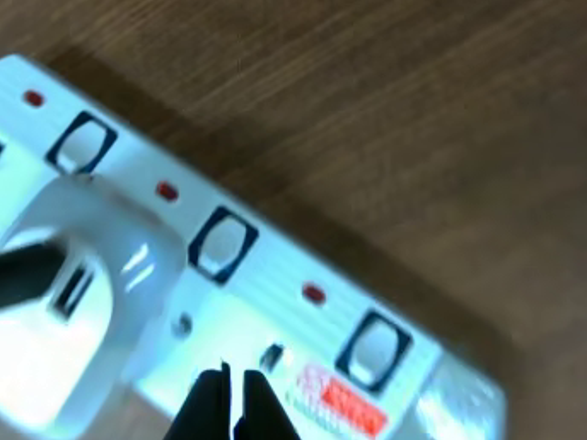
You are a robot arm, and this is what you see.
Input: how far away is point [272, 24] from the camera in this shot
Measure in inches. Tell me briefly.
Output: The image puts point [272, 24] at a depth of 7.3 inches.
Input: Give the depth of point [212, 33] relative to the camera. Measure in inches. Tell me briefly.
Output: In camera coordinates, point [212, 33] has a depth of 7.4 inches.
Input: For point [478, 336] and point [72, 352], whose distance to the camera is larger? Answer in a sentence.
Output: Ranking point [478, 336] and point [72, 352] by depth, the farther comes out as point [478, 336].
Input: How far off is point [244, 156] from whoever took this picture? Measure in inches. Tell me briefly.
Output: The image puts point [244, 156] at a depth of 7.5 inches.
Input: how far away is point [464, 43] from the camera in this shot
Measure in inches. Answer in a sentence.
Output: From the look of it, point [464, 43] is 7.1 inches from the camera.
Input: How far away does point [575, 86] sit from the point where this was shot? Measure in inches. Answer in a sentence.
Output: The distance between the camera and point [575, 86] comes out to 7.0 inches.
